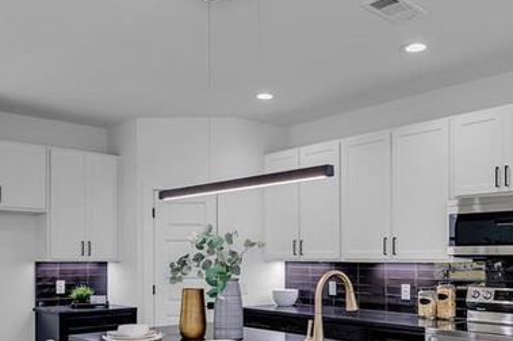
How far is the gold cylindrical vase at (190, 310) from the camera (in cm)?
324.2
